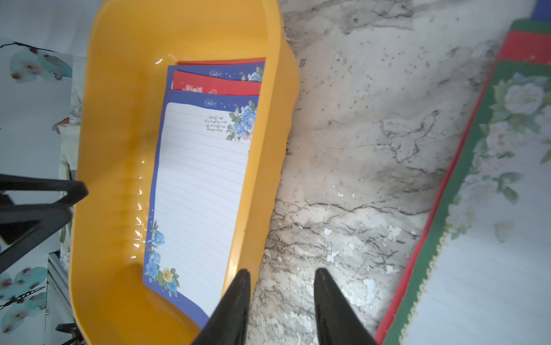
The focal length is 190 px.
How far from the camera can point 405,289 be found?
0.131m

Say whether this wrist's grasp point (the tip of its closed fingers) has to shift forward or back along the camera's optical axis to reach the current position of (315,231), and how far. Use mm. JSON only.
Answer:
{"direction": "forward", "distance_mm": 74}

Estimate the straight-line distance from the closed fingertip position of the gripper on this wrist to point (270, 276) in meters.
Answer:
0.106

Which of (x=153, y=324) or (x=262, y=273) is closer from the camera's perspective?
(x=262, y=273)

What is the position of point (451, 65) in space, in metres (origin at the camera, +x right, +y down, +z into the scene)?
(0.114, -0.064, 0.125)

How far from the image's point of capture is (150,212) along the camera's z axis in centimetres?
26.1

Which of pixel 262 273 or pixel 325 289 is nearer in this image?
pixel 325 289

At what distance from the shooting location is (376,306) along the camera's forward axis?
0.147 metres

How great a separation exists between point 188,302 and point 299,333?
0.144 m

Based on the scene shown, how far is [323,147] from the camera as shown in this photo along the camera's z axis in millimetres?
165

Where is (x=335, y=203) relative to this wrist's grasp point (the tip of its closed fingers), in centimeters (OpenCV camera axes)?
(4.8, -2.6, 6.5)

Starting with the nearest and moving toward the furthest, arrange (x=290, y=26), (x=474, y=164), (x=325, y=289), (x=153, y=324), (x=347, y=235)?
(x=325, y=289)
(x=474, y=164)
(x=347, y=235)
(x=290, y=26)
(x=153, y=324)

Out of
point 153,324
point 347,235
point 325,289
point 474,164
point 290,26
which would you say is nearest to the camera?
point 325,289

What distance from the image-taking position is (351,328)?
61mm

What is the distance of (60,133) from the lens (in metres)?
0.425

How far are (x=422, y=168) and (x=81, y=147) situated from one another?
1.120ft

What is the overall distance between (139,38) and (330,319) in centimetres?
29.5

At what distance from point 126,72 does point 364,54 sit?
0.264 metres

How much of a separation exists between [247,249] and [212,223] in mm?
102

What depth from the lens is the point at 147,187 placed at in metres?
0.272

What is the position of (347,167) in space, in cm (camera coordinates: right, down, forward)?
(5.7, -0.3, 15.6)

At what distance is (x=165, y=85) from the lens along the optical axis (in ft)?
0.813

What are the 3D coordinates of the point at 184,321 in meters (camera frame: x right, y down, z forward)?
(-0.117, 0.177, 0.244)

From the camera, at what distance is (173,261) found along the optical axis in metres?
0.247

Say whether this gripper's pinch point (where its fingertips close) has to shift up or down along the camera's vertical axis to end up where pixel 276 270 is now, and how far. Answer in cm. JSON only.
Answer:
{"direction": "down", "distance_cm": 3.9}

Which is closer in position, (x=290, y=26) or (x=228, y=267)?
(x=228, y=267)

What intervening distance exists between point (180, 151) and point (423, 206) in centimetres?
24.4
